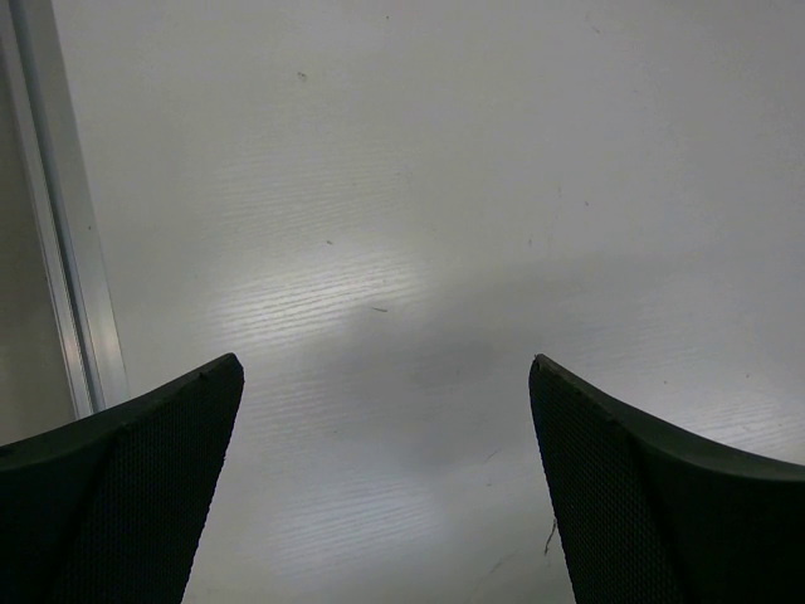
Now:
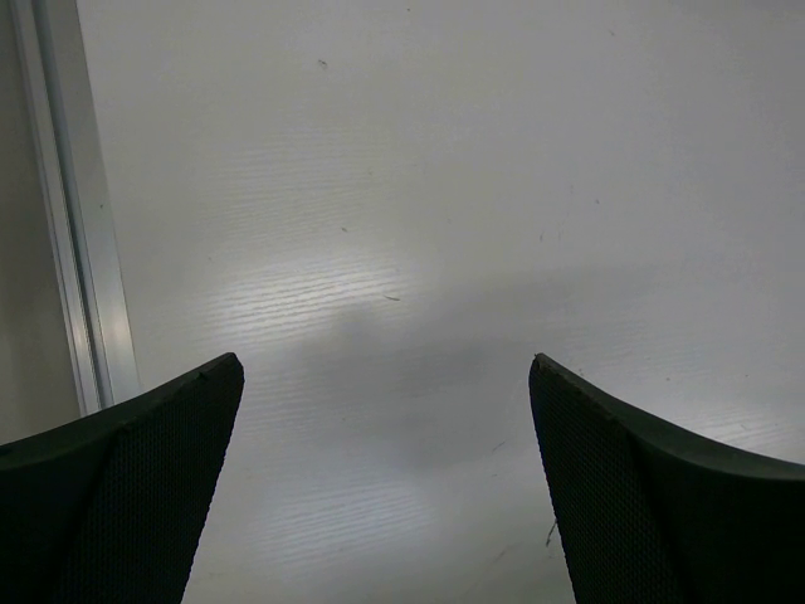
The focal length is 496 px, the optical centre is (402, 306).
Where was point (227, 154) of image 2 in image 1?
[210, 171]
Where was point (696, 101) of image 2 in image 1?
[687, 95]
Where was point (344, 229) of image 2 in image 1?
[329, 242]
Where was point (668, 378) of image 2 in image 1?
[666, 380]
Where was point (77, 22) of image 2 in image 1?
[58, 45]
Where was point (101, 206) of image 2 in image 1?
[88, 228]
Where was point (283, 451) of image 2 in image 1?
[276, 465]
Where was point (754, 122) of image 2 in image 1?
[749, 115]
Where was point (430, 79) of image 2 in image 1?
[412, 86]
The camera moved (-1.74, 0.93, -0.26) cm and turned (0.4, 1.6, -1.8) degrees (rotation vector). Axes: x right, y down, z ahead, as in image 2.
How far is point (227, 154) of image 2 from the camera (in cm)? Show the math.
Match in image 1: (210, 171)
Lens distortion: small
With the camera's turn undone = (210, 171) rotated by (-0.4, -1.6, 1.8) degrees = (199, 167)
Parallax in x = 199 - 227 = -28 px
Pixels from centre = 199 - 402 = -203 px
Depth = (focal length * move right - pixels from centre * move ahead) / parallax = (496 * (-1.74) - (-203) * (-0.26)) / (-28) = (-863.04 - 52.78) / (-28) = -915.82 / (-28) = 32.7 cm
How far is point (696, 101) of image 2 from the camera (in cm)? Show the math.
Match in image 1: (687, 95)
Lens distortion: small
With the camera's turn undone = (687, 95) rotated by (-0.4, -1.6, 1.8) degrees = (674, 111)
Parallax in x = 674 - 696 = -22 px
Pixels from centre = 674 - 402 = 272 px
Depth = (focal length * move right - pixels from centre * move ahead) / parallax = (496 * (-1.74) - 272 * (-0.26)) / (-22) = (-863.04 - (-70.72)) / (-22) = -792.32 / (-22) = 36.0 cm
